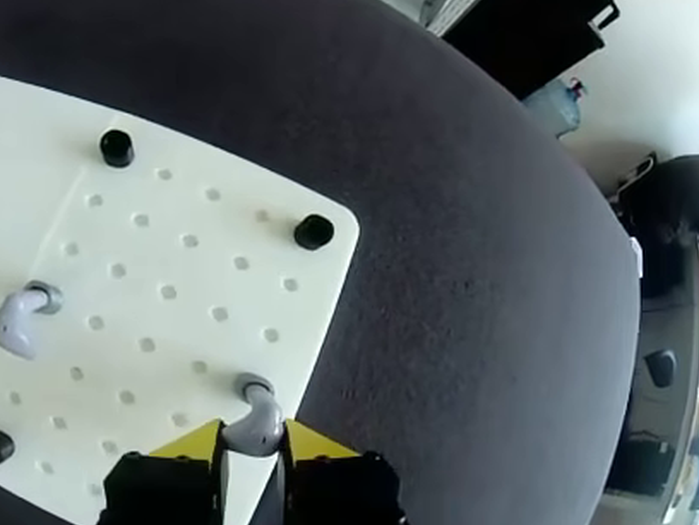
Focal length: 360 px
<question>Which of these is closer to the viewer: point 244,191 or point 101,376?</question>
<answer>Point 101,376</answer>
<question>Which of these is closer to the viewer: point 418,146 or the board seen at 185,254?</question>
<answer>The board seen at 185,254</answer>
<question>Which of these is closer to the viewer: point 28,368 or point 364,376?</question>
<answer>Point 28,368</answer>
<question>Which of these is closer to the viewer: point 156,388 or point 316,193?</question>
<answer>Point 156,388</answer>
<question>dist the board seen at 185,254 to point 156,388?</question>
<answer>4.9 centimeters</answer>
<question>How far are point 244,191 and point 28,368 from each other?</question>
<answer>10.7 centimeters</answer>
